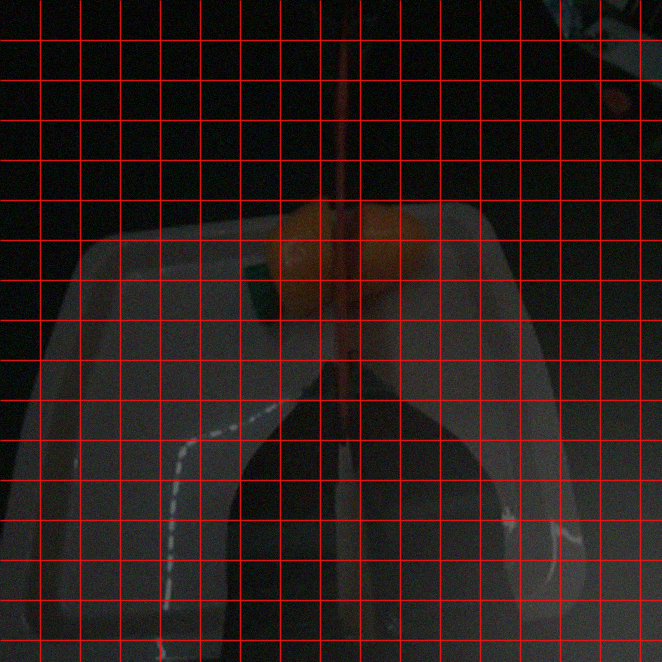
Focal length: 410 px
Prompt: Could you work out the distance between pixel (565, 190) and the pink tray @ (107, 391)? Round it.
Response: Around 0.26 m

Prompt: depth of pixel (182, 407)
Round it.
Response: Around 0.19 m

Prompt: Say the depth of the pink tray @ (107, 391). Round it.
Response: Around 0.19 m

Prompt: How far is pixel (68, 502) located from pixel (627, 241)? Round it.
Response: Around 0.30 m

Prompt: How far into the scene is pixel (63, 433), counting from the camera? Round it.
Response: Around 0.17 m

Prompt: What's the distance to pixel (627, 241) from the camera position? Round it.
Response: Around 0.22 m

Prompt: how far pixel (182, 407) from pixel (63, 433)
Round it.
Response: Around 0.05 m

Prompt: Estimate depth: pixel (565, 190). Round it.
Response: Around 0.24 m

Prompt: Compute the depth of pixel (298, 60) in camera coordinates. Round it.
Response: Around 0.31 m

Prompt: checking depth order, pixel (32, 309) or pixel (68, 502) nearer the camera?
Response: Pixel (68, 502)

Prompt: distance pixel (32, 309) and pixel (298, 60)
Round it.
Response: Around 0.22 m

